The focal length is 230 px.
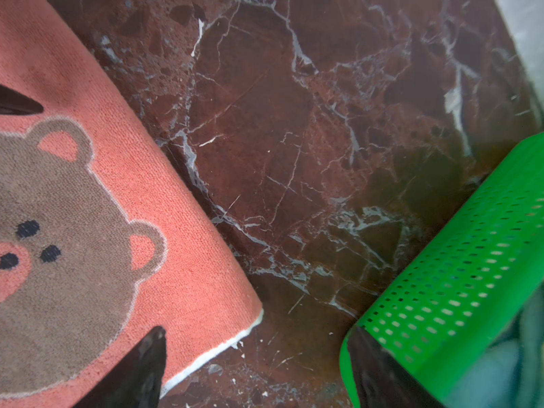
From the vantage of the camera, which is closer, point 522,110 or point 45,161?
point 45,161

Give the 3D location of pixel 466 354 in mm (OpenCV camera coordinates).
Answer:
(99, 72, 125)

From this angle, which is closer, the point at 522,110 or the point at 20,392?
the point at 20,392

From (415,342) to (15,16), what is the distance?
315 mm

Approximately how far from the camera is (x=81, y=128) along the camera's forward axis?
14.6 cm

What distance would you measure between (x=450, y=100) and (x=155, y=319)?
0.32 m

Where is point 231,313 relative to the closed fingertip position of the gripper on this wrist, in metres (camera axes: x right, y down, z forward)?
(-0.021, 0.023, 0.070)

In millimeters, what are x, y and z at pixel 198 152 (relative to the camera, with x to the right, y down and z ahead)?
(-57, -36, 172)

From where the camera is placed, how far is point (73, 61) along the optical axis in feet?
0.47

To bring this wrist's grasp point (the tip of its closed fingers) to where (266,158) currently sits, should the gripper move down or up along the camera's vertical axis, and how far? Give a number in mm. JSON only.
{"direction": "up", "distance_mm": 86}

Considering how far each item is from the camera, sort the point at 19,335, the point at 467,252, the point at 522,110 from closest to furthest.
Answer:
the point at 19,335 < the point at 467,252 < the point at 522,110

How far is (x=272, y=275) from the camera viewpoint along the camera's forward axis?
19.1 cm

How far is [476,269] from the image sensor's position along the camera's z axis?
165mm

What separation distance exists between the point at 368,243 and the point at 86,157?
0.23 meters

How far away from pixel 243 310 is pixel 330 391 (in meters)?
0.12

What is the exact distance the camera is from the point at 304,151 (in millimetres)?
196

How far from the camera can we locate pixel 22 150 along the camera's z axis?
0.14 m

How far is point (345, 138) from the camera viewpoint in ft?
0.68

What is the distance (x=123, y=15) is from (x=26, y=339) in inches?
8.60

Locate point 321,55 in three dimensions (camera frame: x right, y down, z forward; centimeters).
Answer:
(4.1, -11.8, 20.0)

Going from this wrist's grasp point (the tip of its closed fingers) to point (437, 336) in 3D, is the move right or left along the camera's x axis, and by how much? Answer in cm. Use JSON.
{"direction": "right", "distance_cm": 10.5}

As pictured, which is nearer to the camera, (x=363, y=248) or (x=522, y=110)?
(x=363, y=248)

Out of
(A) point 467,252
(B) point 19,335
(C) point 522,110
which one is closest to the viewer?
(B) point 19,335

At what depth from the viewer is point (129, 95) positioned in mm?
157

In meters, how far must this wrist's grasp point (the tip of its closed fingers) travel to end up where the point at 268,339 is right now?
0.11

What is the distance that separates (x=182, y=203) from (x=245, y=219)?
4.9 cm

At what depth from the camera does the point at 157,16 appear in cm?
16.2
